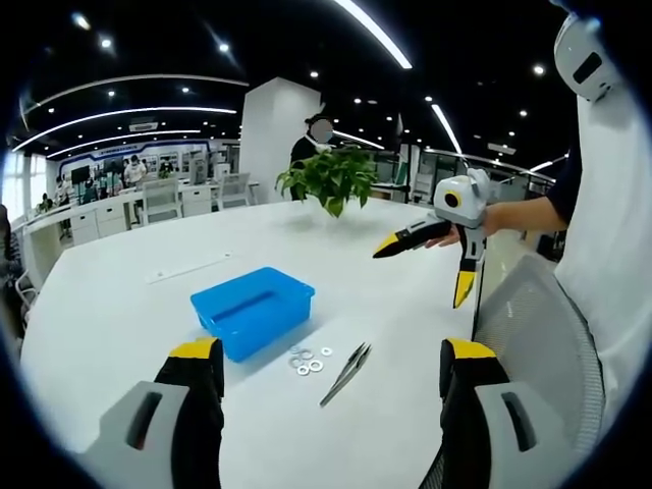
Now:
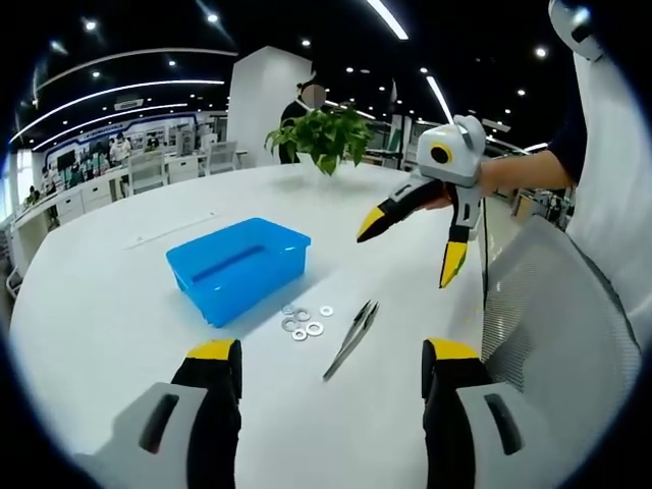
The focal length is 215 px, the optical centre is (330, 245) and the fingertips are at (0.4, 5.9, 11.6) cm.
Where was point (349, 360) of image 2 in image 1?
[344, 390]
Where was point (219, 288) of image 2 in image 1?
[239, 334]
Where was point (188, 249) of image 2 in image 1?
[210, 293]
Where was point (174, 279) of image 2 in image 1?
[197, 319]
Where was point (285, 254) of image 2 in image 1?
[293, 301]
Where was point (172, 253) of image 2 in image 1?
[196, 297]
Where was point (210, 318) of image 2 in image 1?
[230, 354]
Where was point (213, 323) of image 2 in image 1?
[232, 359]
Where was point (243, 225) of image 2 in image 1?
[257, 274]
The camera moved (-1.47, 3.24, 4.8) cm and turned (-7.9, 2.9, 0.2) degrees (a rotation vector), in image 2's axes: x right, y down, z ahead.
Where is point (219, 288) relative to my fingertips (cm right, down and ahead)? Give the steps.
In image 1: (239, 334)
Lens distortion: too large to triangulate
Depth by eye: about 17.9 cm
Right of the camera: about -10.4 cm
Down from the camera: about 4.0 cm
Offset = (right, down, depth) - fingertips = (-10.4, 4.0, 17.9) - (0.4, 5.9, 11.6) = (-10.8, -1.9, 6.3) cm
If I closed now, would that point be between the fingertips? no
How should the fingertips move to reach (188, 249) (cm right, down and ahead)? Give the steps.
In image 1: (210, 293)
Lens distortion: too large to triangulate
Depth by eye: about 24.4 cm
Right of the camera: about -19.0 cm
Down from the camera: about 0.5 cm
Offset = (right, down, depth) - fingertips = (-19.0, 0.5, 24.4) - (0.4, 5.9, 11.6) = (-19.4, -5.4, 12.8) cm
If I closed now, would that point be between the fingertips? no
